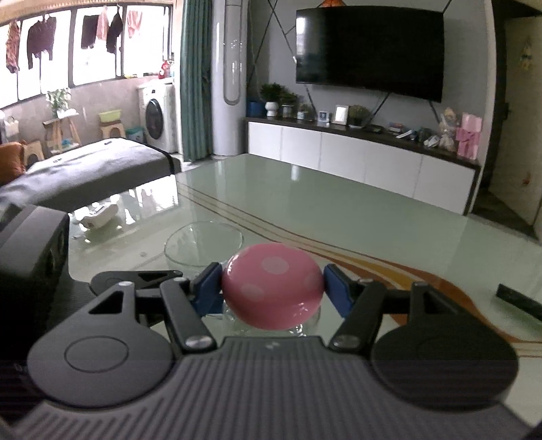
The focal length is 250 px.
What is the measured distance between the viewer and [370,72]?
1518 mm

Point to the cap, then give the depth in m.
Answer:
(273,286), 0.119 m

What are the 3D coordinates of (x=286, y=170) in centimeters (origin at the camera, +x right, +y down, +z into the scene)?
(3.5, -11.0, 66.3)

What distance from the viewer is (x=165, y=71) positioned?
240.3 cm

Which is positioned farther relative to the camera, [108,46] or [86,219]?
[108,46]

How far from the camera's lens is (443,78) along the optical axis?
1.183m

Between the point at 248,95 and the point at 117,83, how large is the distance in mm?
1787

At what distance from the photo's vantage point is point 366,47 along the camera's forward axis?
1.444 metres

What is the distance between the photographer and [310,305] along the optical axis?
11.9 centimetres

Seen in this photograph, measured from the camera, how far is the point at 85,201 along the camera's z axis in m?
0.768

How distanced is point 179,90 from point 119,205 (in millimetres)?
1958

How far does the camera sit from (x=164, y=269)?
317 millimetres

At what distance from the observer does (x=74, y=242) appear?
13.94 inches

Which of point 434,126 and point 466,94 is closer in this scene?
point 466,94

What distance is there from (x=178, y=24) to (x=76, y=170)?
73.04 inches

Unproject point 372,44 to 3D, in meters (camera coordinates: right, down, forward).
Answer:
(0.708, -1.199, 1.403)

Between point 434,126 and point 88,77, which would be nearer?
point 434,126

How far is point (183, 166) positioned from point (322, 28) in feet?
5.732
